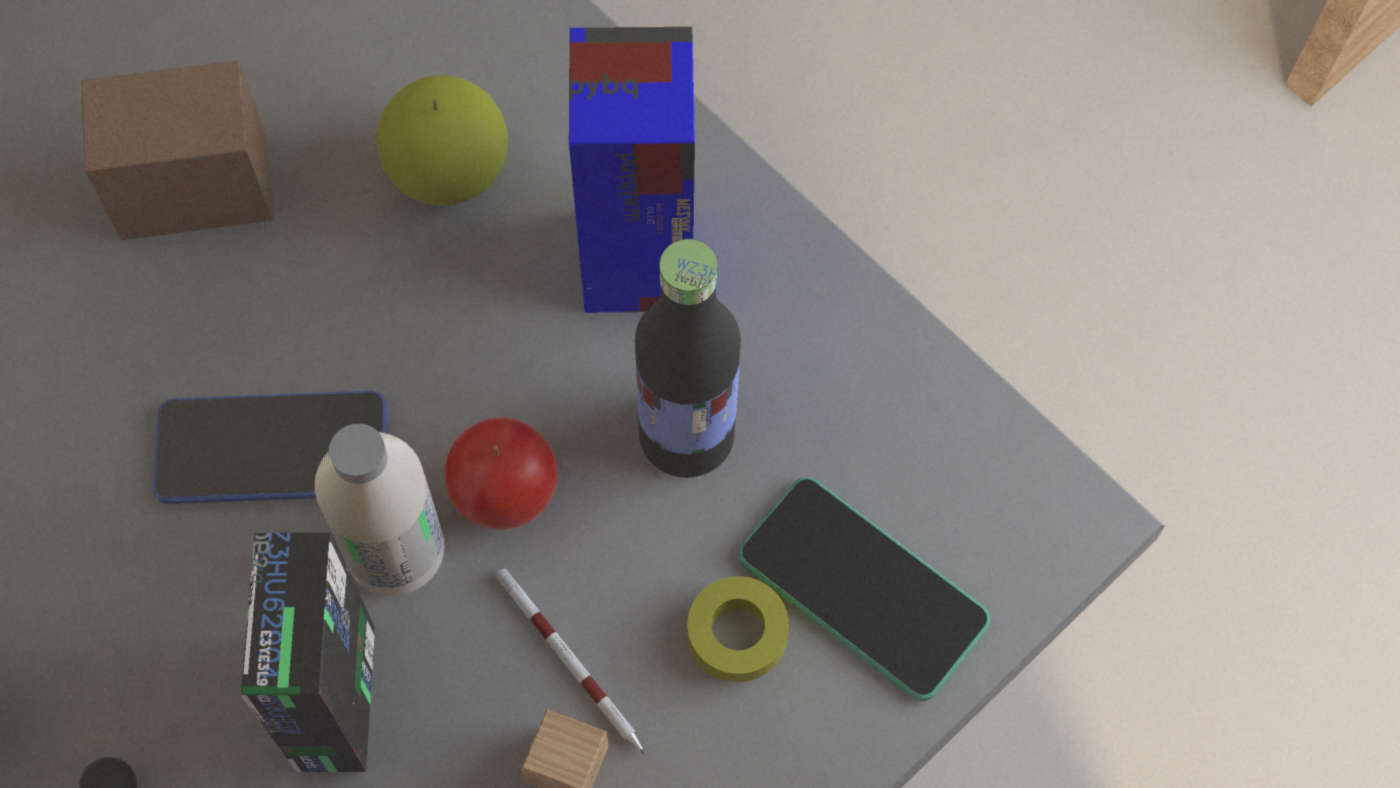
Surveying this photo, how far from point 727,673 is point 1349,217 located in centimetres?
129.5

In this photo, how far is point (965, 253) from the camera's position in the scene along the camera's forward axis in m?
2.228

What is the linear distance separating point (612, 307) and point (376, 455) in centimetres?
25.4

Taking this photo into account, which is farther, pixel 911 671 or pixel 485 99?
pixel 485 99

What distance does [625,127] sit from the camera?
113.4 cm

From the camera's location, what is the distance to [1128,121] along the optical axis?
7.534ft

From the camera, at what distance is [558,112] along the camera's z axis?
1385 millimetres

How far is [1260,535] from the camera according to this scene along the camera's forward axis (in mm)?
2103

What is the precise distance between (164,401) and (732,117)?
1.113m

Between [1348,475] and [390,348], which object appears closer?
[390,348]

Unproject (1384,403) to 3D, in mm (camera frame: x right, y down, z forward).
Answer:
(717, 10, 2163)

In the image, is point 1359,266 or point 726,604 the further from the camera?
point 1359,266

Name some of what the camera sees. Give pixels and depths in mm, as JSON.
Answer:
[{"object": "box", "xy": [630, 158], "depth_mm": 1146}]

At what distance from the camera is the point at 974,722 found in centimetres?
202.2

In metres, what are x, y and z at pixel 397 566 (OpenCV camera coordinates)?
(-0.176, 0.100, 1.204)

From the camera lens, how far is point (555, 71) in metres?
1.398

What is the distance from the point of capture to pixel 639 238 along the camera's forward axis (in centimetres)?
123.3

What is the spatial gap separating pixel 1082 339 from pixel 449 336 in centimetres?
103.8
